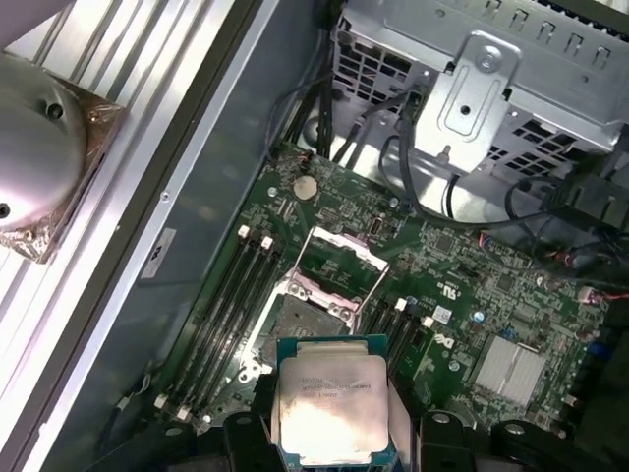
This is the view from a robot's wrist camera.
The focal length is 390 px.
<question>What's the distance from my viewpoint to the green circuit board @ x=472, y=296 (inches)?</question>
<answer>~12.4 in</answer>
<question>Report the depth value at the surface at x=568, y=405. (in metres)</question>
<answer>~0.306 m</answer>
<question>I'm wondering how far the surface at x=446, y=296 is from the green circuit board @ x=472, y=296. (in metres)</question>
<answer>~0.021 m</answer>
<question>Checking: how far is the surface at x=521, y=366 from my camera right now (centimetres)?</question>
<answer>~30.2 cm</answer>
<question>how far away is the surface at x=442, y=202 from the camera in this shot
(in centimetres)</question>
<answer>~33.5 cm</answer>
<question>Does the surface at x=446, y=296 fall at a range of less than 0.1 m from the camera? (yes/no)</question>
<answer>no</answer>
